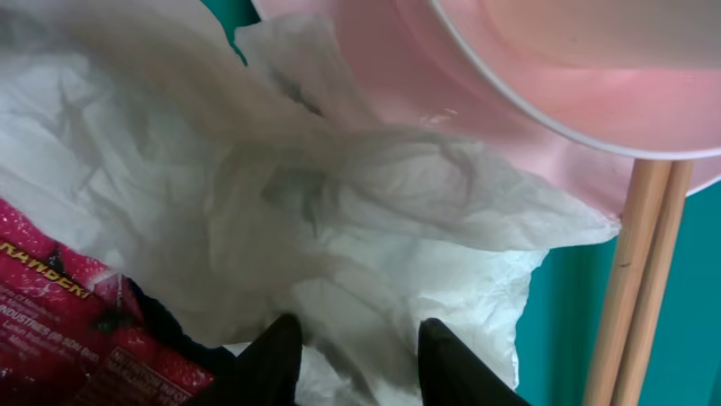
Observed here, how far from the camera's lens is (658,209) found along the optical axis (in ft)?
0.32

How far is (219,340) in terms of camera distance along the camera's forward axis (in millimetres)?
93

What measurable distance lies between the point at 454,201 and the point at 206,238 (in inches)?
2.39

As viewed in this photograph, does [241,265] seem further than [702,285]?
No

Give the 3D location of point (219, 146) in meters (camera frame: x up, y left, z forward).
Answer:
(0.014, 0.035, 0.088)

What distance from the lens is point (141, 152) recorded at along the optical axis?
0.09 m

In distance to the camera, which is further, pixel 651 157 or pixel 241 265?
pixel 241 265

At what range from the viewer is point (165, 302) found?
9.1cm

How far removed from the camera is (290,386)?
85mm

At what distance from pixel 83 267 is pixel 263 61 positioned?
67 mm

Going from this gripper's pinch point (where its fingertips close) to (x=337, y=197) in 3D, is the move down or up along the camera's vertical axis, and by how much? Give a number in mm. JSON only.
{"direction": "up", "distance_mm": 35}

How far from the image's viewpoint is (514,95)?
0.06 m

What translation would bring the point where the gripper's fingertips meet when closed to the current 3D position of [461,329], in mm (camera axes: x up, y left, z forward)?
(-3, -30, 11)

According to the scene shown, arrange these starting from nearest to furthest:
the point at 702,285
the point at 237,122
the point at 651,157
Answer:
the point at 651,157, the point at 237,122, the point at 702,285

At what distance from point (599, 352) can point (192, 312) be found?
123 millimetres

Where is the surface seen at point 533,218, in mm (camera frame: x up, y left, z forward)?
(-3, -39, 84)

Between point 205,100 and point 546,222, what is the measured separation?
0.280ft

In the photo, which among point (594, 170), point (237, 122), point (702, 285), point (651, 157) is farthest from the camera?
point (702, 285)

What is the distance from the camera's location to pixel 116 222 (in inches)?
3.39

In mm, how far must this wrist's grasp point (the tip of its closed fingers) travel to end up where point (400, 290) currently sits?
16

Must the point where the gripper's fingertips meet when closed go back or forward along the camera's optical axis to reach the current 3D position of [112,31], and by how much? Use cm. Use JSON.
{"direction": "back", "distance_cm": 1.7}

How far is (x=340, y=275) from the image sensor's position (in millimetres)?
92

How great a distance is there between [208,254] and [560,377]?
0.14 meters

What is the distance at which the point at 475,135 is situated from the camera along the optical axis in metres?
0.11

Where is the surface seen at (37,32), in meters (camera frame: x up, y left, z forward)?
(0.037, 0.069, 0.077)

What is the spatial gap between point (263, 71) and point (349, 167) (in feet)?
0.11

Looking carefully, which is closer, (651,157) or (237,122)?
(651,157)
